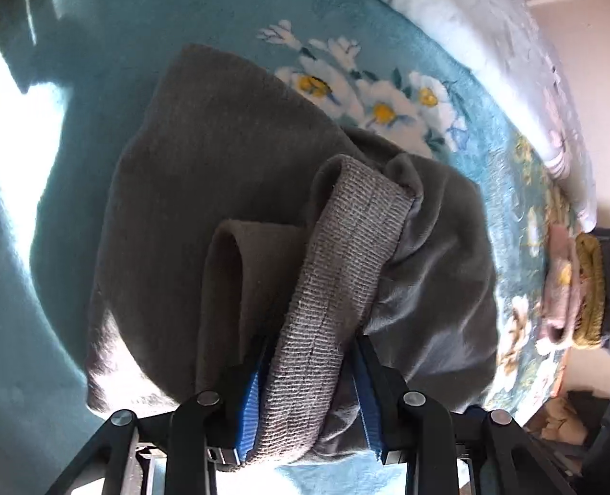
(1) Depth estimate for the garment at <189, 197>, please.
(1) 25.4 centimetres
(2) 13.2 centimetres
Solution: 2
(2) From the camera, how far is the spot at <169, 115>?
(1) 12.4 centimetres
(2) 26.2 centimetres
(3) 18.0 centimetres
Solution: 1
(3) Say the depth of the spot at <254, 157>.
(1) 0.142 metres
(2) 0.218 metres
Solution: 1
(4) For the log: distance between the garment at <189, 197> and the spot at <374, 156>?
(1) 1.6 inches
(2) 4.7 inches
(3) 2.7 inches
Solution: 2
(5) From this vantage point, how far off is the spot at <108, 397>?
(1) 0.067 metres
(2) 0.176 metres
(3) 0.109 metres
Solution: 3
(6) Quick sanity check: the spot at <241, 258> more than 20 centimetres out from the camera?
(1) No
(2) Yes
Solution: 1
